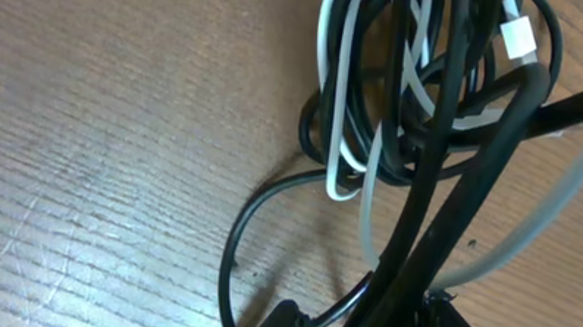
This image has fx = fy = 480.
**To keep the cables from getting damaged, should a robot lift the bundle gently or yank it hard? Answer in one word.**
Gently

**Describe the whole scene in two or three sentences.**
A bundle of looped black and pale grey or white cables sits on a brownish surface with a streaky grain, towards the right of the view. Thick black strands cross the foreground out of focus, and a small white piece is visible near the top right. The left side of the surface is mostly bare, with a pale sheen and a few scratches.

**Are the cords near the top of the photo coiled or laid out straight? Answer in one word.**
Coiled

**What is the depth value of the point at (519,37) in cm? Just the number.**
19.3

